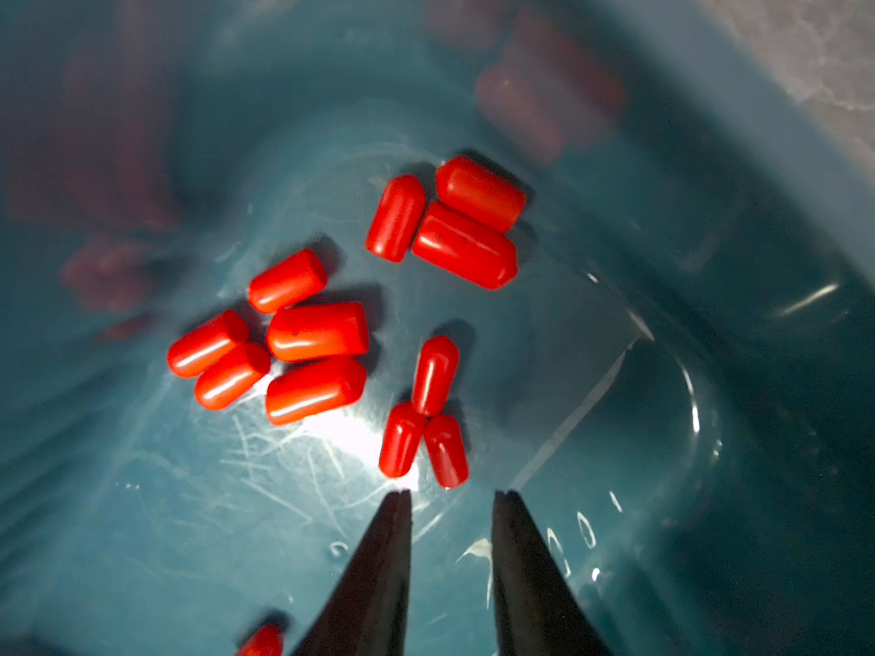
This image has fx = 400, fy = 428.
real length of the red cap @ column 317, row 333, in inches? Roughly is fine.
About 1 in.
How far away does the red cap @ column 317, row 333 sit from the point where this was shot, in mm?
About 93 mm.
